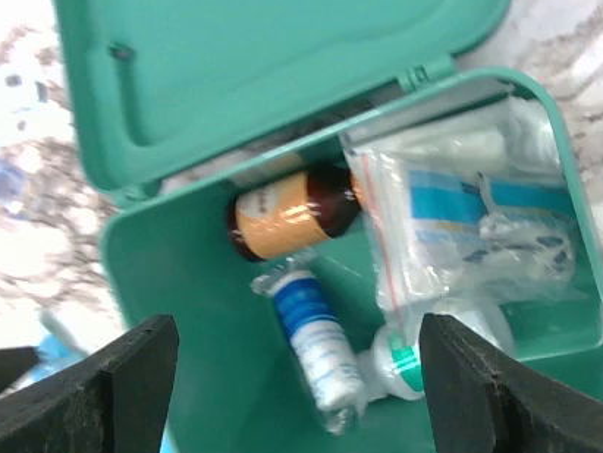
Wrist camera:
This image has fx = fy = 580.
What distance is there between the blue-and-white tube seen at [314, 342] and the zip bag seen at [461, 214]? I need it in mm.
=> 113
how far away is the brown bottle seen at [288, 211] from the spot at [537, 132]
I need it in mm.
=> 139
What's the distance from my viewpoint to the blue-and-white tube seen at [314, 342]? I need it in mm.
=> 323
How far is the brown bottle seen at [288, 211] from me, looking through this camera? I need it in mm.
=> 324
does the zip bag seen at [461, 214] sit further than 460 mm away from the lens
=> no
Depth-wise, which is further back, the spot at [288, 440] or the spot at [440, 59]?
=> spot at [288, 440]
